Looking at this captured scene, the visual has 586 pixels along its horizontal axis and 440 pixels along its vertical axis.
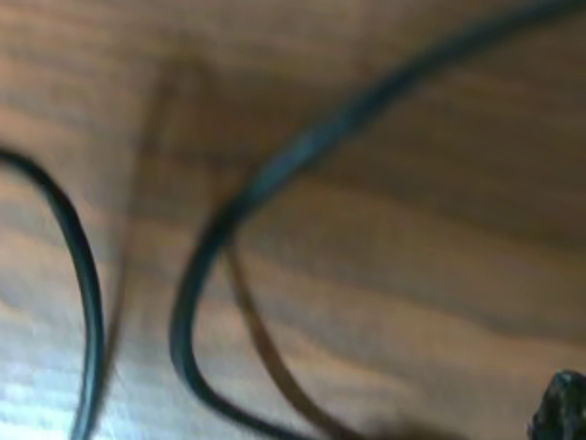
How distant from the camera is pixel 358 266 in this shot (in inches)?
6.90

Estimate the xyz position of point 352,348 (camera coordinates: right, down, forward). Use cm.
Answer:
(1.6, 3.5, 17.4)

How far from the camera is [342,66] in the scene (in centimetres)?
17.7

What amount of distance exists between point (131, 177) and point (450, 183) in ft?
0.29

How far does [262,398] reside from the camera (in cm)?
17.0

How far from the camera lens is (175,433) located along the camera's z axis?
167mm

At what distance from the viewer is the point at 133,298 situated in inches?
6.60

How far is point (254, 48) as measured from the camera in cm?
17.5

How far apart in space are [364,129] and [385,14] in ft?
0.11

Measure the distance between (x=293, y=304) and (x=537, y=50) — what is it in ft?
0.32

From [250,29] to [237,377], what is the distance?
0.10 m

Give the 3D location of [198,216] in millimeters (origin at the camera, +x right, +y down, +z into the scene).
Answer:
(-26, -1, 171)

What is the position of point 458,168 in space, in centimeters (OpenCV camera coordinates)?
(4.5, -1.4, 18.0)

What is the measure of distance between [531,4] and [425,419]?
119 mm

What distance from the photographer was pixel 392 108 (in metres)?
0.18

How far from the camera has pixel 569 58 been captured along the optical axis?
18.5 cm

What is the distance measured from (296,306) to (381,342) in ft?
0.08

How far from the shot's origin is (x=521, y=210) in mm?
181
